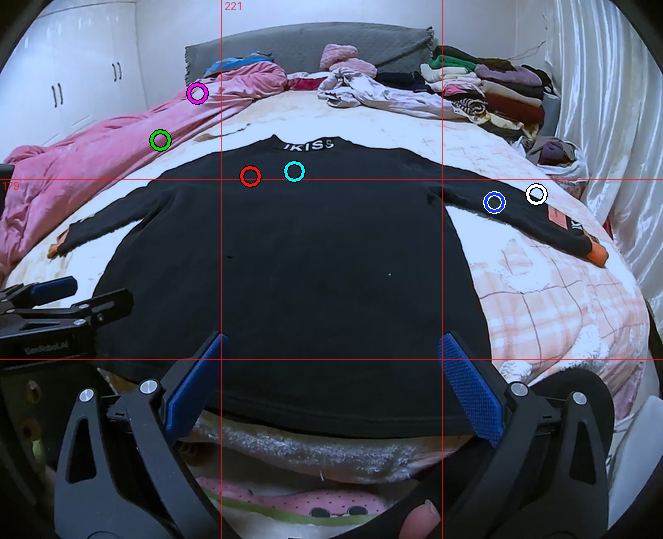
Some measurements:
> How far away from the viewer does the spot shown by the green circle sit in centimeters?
61.1 cm
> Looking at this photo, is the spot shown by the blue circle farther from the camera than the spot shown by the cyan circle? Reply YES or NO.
NO
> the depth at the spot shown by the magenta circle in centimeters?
77.1 cm
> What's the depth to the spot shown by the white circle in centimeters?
35.2 cm
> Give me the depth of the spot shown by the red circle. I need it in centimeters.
35.5 cm
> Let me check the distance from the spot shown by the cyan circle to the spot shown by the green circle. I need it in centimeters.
61.0 cm
